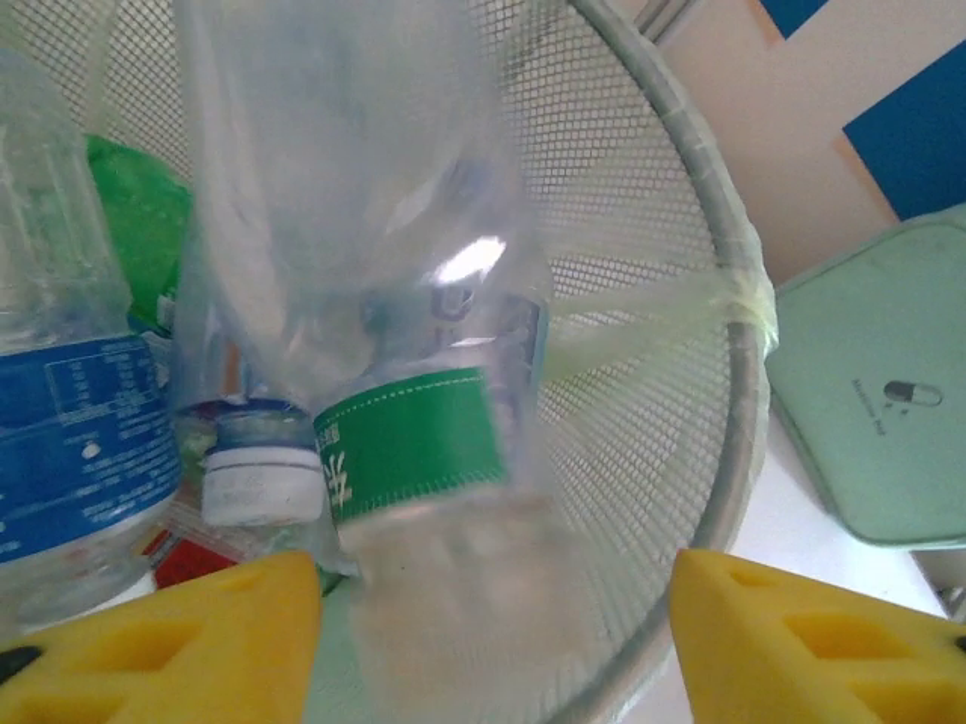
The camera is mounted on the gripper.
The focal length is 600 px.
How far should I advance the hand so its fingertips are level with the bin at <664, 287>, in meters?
Roughly 0.115 meters ahead of the tips.
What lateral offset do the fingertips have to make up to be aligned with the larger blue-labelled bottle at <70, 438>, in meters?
0.098 meters left to line up with the larger blue-labelled bottle at <70, 438>.
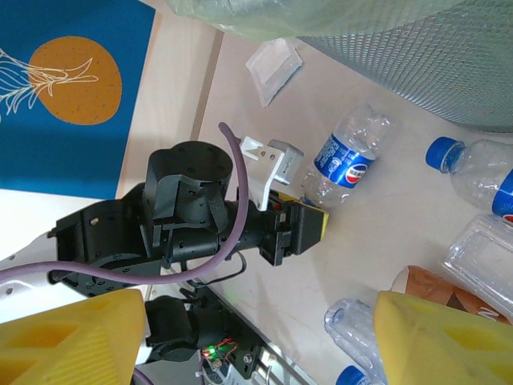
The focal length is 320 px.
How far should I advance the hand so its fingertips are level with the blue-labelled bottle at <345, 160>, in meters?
Roughly 0.253 meters ahead of the tips.
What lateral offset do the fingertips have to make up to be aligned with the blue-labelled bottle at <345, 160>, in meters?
0.094 meters right to line up with the blue-labelled bottle at <345, 160>.
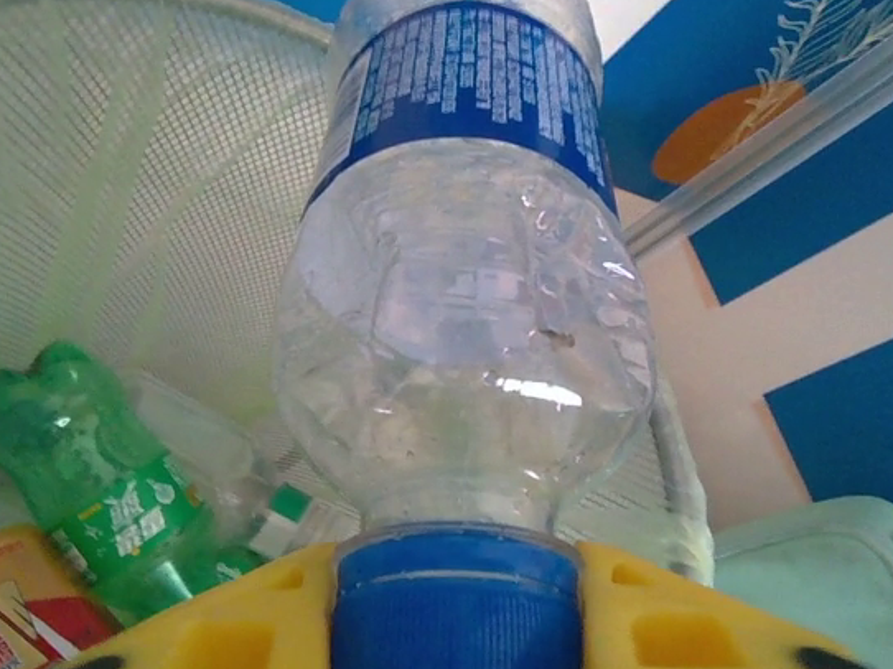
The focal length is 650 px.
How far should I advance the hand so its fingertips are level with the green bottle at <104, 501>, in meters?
Roughly 0.157 meters ahead of the tips.
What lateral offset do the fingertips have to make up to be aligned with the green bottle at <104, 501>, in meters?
0.155 meters left to line up with the green bottle at <104, 501>.
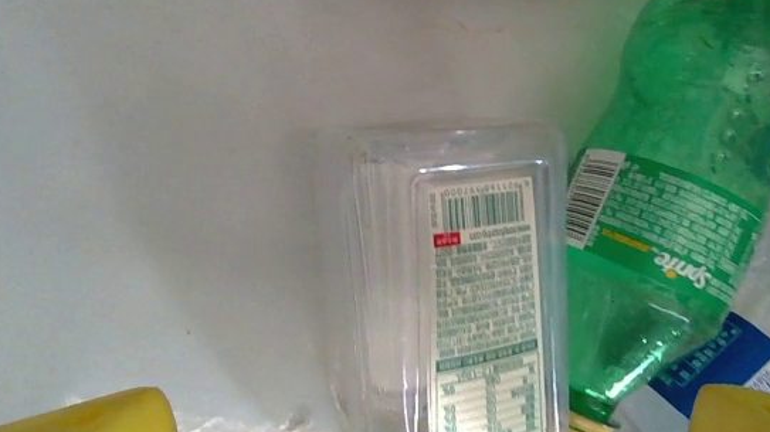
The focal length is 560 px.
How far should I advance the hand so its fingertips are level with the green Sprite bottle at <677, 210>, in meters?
Roughly 0.069 meters ahead of the tips.
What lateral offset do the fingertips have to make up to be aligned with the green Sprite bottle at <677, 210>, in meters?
0.068 meters right to line up with the green Sprite bottle at <677, 210>.
